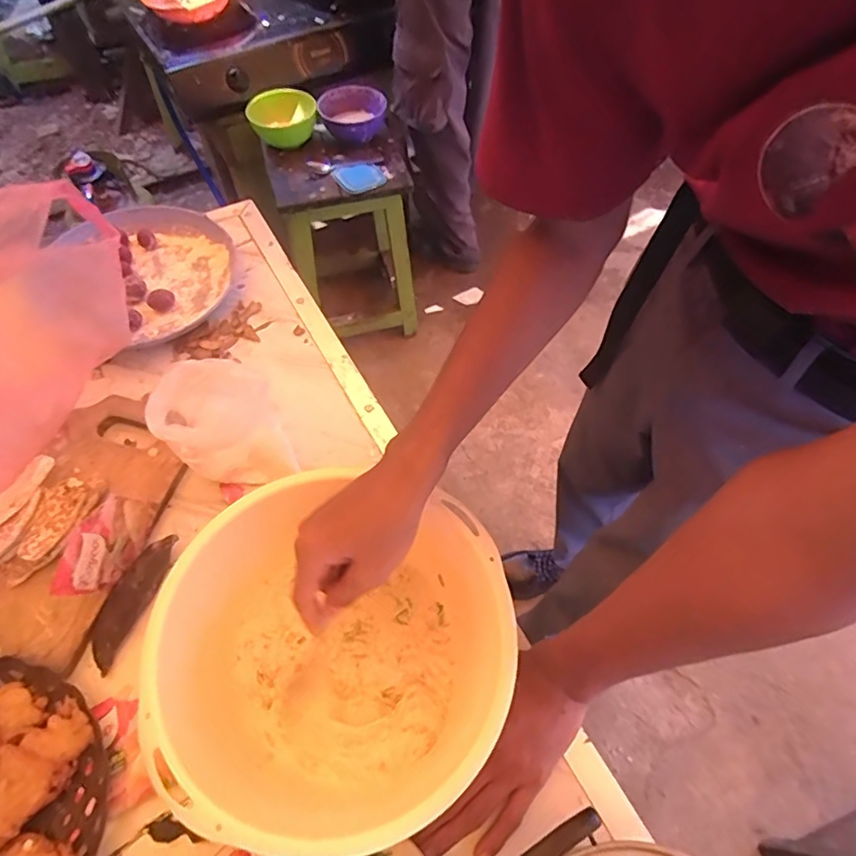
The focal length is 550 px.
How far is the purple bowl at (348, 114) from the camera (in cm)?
129.4
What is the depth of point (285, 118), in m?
1.21
